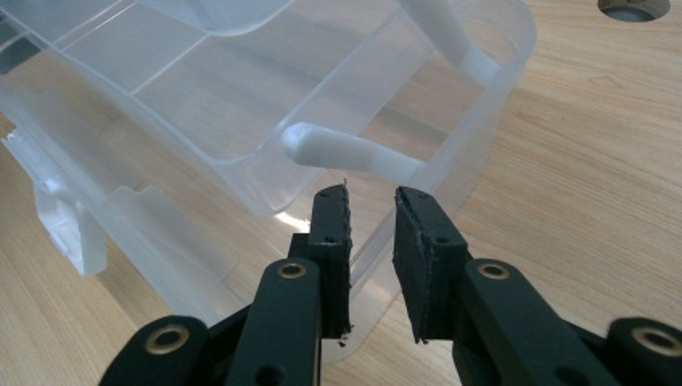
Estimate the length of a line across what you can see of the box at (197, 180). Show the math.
Physical size: about 22.8 cm
Edge pixels: (34, 180), (475, 180)
Size in pixels = 475 - 34 = 441 px
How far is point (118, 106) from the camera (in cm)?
32.4
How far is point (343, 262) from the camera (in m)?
0.077
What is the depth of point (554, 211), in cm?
20.7
